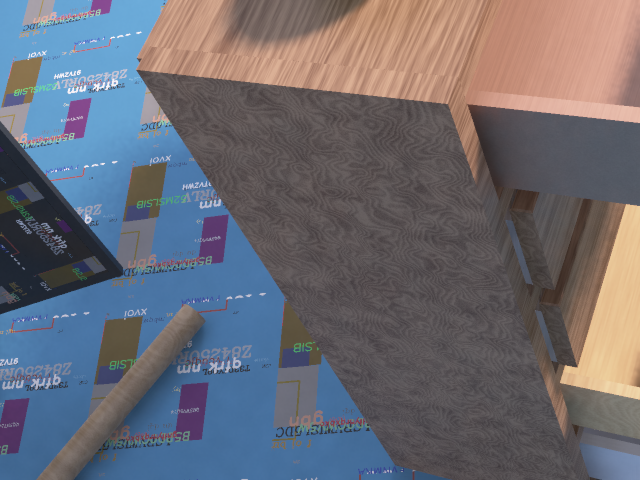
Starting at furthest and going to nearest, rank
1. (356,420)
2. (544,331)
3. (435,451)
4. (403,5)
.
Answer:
(356,420), (435,451), (544,331), (403,5)

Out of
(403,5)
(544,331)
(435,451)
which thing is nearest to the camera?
(403,5)

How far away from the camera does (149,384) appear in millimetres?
1052

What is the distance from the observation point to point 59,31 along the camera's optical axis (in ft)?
4.49

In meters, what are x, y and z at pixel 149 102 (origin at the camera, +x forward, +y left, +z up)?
(1.261, 0.178, 0.144)

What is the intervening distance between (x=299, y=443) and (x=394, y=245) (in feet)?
1.32

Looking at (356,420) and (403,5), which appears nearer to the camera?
(403,5)

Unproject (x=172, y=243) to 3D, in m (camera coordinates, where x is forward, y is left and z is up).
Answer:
(1.148, 0.141, -0.003)

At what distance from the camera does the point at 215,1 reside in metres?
0.58

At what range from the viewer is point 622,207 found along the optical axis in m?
0.77

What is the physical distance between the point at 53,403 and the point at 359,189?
0.59m

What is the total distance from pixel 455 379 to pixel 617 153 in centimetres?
26.4

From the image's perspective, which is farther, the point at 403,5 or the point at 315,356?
the point at 315,356

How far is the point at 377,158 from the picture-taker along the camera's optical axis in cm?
55.8

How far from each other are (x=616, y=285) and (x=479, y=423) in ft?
0.48

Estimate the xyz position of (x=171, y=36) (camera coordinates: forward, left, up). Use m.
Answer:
(0.574, 0.071, 0.097)

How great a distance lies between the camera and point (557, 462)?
2.680 ft

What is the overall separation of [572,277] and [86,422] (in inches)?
20.19

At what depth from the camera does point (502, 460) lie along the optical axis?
33.61 inches

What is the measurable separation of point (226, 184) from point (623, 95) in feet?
0.68

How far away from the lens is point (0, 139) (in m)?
0.88

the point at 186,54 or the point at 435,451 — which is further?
the point at 435,451

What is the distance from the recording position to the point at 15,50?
4.504 ft
